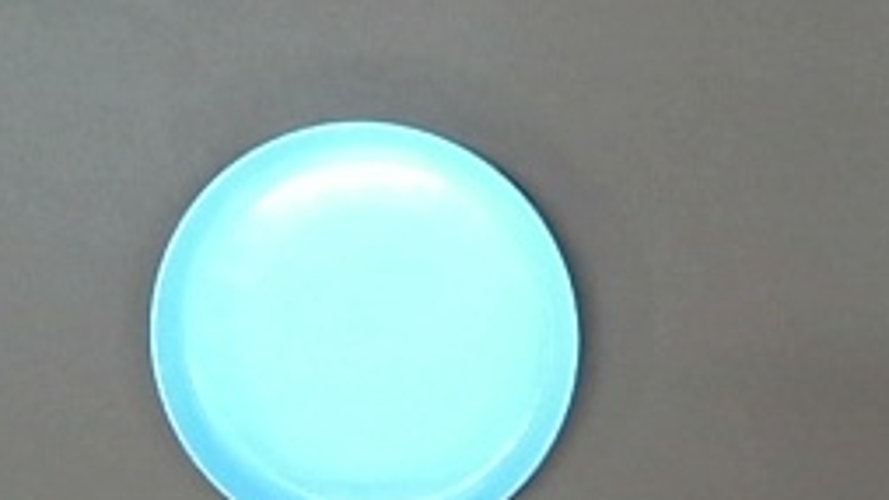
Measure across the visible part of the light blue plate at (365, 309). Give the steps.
Actual size: about 18.5 cm
Opposite edges: (152, 335), (575, 335)
Size in the image = 575 - 152 = 423 px
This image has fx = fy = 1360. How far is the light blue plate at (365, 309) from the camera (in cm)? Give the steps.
Depth = focal length * actual size / size in the image = 1360 * 18.5 / 423 = 59.5 cm
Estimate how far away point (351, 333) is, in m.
0.60
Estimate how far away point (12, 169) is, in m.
0.59
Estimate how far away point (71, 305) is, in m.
0.61
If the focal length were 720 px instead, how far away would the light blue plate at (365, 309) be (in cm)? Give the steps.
Depth = focal length * actual size / size in the image = 720 * 18.5 / 423 = 31.5 cm
